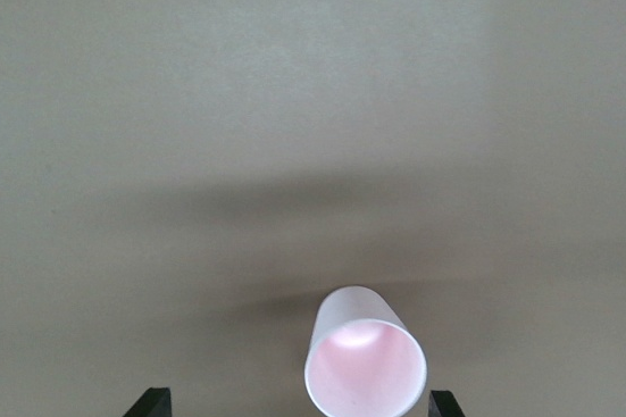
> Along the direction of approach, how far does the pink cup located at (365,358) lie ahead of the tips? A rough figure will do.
7 inches
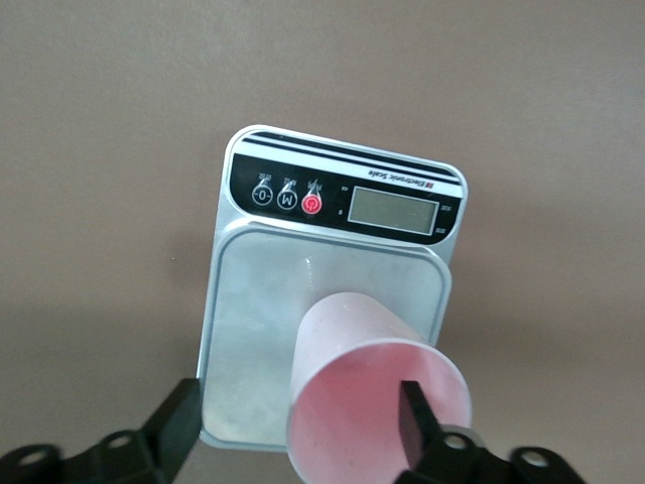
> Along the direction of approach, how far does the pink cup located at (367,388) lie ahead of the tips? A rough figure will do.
2 inches
